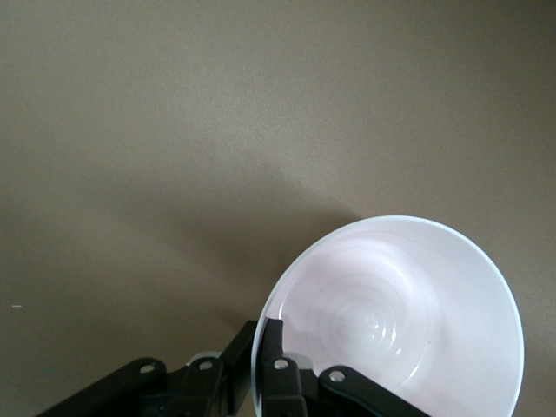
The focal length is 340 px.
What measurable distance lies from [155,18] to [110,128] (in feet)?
0.246

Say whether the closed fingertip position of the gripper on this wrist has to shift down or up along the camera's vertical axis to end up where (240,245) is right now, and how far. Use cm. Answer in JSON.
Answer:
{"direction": "up", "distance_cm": 3.9}

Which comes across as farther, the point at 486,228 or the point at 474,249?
the point at 486,228

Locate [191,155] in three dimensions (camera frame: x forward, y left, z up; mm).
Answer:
(223, 59, 38)

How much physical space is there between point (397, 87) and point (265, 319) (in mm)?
170

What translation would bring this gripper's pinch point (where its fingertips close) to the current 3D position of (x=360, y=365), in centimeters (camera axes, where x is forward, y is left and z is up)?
(3.4, -5.8, -2.8)

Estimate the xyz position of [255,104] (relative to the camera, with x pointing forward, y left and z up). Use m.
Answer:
(0.219, 0.016, 0.070)

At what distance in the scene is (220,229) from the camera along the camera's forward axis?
9.05 inches

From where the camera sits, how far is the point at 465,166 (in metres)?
0.229

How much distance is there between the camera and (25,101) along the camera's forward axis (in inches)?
8.47

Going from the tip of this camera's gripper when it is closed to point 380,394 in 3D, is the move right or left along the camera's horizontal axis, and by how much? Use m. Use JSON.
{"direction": "right", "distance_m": 0.040}

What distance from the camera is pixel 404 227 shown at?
0.164 m

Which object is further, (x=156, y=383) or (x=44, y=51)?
(x=44, y=51)

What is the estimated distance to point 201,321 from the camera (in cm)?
23.8

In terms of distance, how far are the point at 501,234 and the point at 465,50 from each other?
0.417ft

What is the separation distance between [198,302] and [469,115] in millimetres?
225

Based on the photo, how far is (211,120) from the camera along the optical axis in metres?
0.220

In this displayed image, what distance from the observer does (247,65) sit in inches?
8.49

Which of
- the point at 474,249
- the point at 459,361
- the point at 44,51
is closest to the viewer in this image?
the point at 474,249

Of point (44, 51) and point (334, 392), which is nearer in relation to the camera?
point (334, 392)

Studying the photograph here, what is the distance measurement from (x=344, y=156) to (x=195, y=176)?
0.328ft

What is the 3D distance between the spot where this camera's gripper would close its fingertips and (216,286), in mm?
79

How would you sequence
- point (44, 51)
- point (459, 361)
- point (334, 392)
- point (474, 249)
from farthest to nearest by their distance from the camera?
point (44, 51) > point (459, 361) > point (474, 249) > point (334, 392)

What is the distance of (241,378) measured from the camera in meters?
0.127

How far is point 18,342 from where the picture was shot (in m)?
0.236

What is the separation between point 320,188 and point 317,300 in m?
0.073

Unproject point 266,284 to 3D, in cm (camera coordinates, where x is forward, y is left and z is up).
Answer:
(23.5, 1.0, -5.0)
